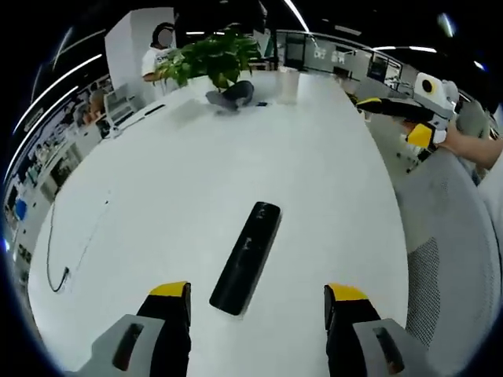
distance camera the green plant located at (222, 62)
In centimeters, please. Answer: 39.3 centimeters
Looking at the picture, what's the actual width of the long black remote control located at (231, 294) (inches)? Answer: 1.6 inches
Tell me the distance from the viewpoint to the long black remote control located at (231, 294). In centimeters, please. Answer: 16.4 centimeters
